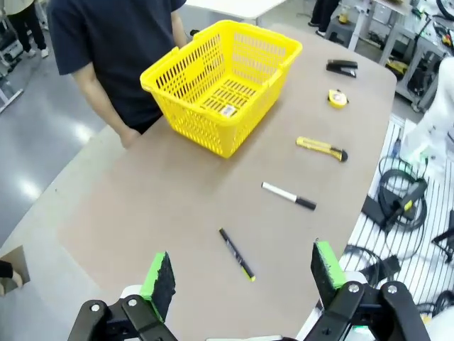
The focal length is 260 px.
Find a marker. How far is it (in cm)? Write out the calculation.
Location: (308, 204)
Endpoints: (262, 185), (315, 207)
Size in the image = √((315 - 262)² + (207 - 185)²) = 57 px
Actual size ≈ 13.5 cm
Distance = focal length × actual size / size in the image = 260 × 13.5 / 57 = 61.6 cm
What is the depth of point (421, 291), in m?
0.568
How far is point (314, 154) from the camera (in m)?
0.647
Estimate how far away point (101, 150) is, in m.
1.740
